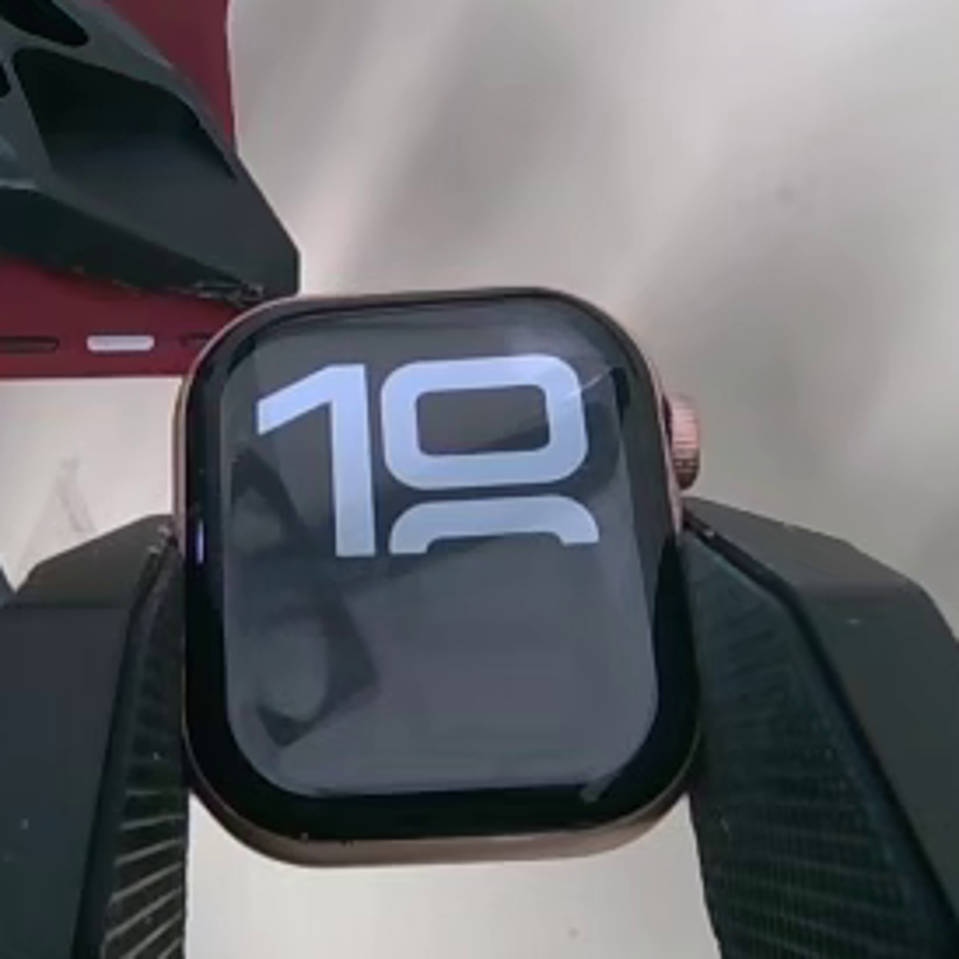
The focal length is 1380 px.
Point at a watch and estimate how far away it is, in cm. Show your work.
Position in the image: (439, 579)
Endpoints: (429, 295), (447, 862)
Apparent size = √((447 − 429)² + (862 − 295)²) = 567 px
Actual size ≈ 4.0 cm
Distance = focal length × actual size ÷ apparent size = 1380 × 4.0 ÷ 567 = 9.7 cm
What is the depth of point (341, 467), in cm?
9.6
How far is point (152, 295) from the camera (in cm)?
11.1
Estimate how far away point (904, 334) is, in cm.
12.6
